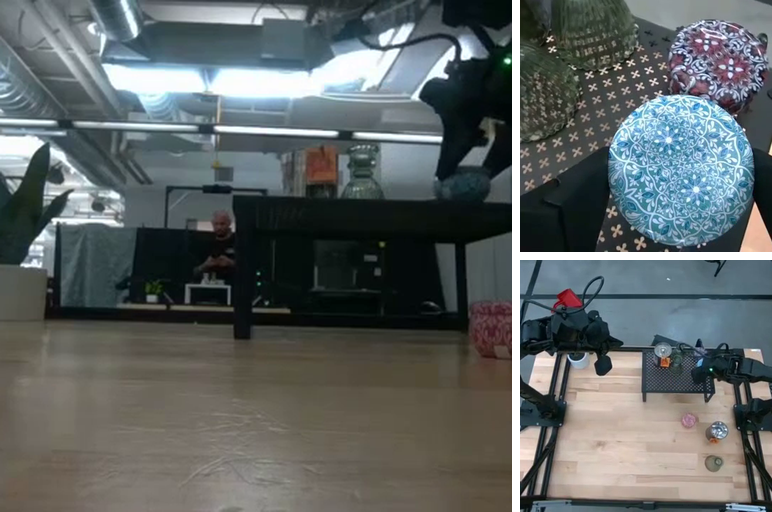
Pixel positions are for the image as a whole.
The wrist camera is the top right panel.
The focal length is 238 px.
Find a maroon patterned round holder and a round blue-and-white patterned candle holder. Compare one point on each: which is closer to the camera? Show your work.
Maroon patterned round holder: pixel (719, 55), depth ≈ 14.5 cm
Round blue-and-white patterned candle holder: pixel (682, 168), depth ≈ 9.8 cm
Compare the depths: 9.8 < 14.5
Answer: round blue-and-white patterned candle holder
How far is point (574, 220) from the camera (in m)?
0.067
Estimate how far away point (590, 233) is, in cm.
7.9
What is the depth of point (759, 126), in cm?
17.0
